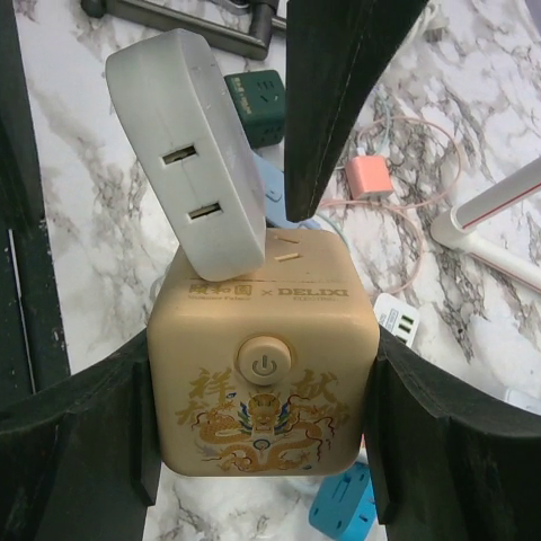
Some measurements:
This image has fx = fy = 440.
How far is the beige cube adapter at (264, 354) to the white adapter at (166, 85), in cm? Answer: 6.1 cm
If you measured the white adapter at (166, 85) with a tape, what would you get along its longest side, in cm? Answer: 5.2 cm
